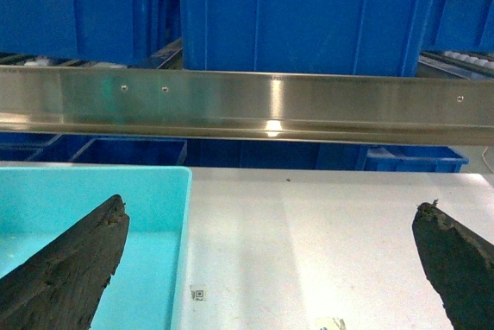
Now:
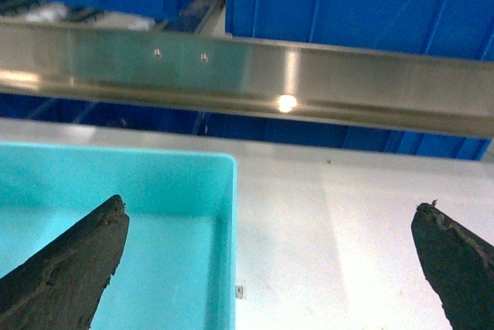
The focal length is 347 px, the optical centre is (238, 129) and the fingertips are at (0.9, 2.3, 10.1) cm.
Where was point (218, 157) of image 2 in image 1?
[176, 169]
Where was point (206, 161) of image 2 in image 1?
[165, 174]
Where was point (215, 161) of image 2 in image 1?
[172, 173]
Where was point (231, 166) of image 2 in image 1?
[186, 176]
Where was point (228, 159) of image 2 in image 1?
[185, 170]
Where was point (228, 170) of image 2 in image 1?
[183, 181]
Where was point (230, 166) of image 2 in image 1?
[186, 176]
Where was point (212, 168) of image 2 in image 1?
[171, 181]
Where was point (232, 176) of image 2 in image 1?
[186, 186]
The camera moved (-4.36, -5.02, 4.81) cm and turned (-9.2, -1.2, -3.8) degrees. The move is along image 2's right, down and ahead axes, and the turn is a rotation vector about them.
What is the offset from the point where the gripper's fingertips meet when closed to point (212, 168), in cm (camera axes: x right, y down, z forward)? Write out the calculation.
In image 1: (171, 181)
Lens distortion: small
Without the rotation = (171, 181) rotated by (9.2, 1.2, 3.8) degrees = (178, 121)
Disparity in y = 121 − 168 = -47 px
Pixels from centre = 121 − 129 = -8 px
Depth = (focal length × move down − pixels from centre × move ahead) / disparity = (347 × (-5.02) − (-8) × 4.81) / (-47) = (-1741.94 − (-38.48)) / (-47) = -1703.46 / (-47) = 36.2 cm
Right of the camera = (x − centre x) × depth / focal length = (212 − 238) × 36.2 / 347 = -2.7 cm
Down from the camera = (y − centre y) × depth / focal length = (168 − 129) × 36.2 / 347 = 4.1 cm
From the fingertips = (right, down, depth) − fingertips = (-2.7, 4.1, 36.2) − (0.9, 2.3, 10.1) = (-3.6, 1.8, 26.1) cm
Between the fingers? no
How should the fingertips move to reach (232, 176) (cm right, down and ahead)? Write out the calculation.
In image 1: (186, 186)
Lens distortion: small
Without the rotation = (186, 186) rotated by (9.2, 1.2, 3.8) degrees = (192, 126)
Disparity in y = 126 − 176 = -50 px
Pixels from centre = 126 − 129 = -3 px
Depth = (focal length × move down − pixels from centre × move ahead) / disparity = (347 × (-5.02) − (-3) × 4.81) / (-50) = (-1741.94 − (-14.43)) / (-50) = -1727.51 / (-50) = 34.6 cm
Right of the camera = (x − centre x) × depth / focal length = (232 − 238) × 34.6 / 347 = -0.6 cm
Down from the camera = (y − centre y) × depth / focal length = (176 − 129) × 34.6 / 347 = 4.7 cm
From the fingertips = (right, down, depth) − fingertips = (-0.6, 4.7, 34.6) − (0.9, 2.3, 10.1) = (-1.5, 2.4, 24.5) cm
Between the fingers? no
